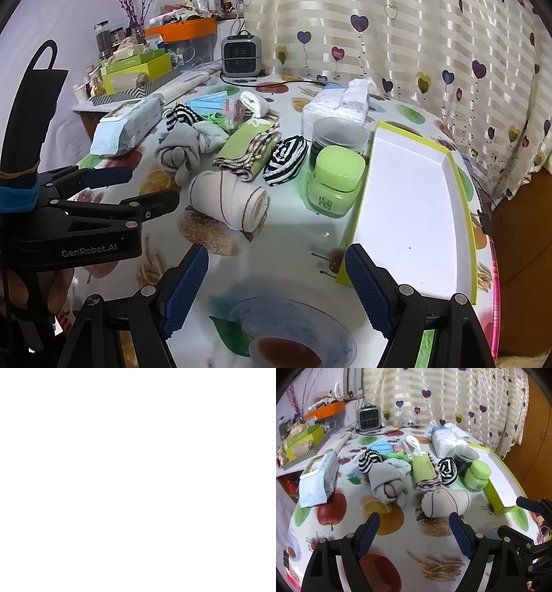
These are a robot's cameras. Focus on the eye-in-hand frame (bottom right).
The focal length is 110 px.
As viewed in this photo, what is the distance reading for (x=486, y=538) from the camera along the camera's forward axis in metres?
0.063

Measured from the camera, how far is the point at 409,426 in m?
0.505

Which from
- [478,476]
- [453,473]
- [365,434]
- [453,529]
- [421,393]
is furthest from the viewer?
[421,393]

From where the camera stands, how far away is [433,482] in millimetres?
196

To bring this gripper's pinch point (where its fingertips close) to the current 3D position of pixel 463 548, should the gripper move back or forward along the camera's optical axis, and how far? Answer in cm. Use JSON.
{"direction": "back", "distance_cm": 6.0}

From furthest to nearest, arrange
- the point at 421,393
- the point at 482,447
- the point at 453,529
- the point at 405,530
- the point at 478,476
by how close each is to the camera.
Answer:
the point at 421,393 → the point at 482,447 → the point at 478,476 → the point at 405,530 → the point at 453,529

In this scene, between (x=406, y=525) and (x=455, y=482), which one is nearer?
(x=406, y=525)

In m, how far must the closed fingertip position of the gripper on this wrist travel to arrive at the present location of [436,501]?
0.040

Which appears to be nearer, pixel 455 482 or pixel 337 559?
pixel 337 559

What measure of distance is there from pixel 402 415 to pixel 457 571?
0.728 m

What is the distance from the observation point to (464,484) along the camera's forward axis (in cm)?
23.8

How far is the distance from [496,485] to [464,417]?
23.83 inches

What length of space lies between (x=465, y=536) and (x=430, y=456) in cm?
21.0

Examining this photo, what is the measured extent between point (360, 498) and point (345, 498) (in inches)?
1.44

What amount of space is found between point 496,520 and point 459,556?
120mm

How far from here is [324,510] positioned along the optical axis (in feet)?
0.525

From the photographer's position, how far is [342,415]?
19.61 inches

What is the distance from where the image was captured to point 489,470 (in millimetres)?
187

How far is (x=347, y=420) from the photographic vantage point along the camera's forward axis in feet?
1.850

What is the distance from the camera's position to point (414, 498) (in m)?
0.201

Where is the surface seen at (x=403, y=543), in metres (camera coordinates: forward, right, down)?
(0.143, -0.016, 0.088)

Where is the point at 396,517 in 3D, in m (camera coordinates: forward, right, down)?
(0.172, -0.029, 0.055)

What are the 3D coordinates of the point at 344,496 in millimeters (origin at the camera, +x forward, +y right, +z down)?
(190, -147, 24)

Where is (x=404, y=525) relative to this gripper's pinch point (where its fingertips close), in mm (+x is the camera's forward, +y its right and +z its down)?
(34, -14, 31)

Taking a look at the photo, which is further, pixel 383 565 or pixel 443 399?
pixel 443 399

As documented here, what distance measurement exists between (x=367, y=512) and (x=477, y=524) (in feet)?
0.681

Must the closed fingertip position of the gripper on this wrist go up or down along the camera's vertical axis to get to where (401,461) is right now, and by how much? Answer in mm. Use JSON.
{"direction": "up", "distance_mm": 81}
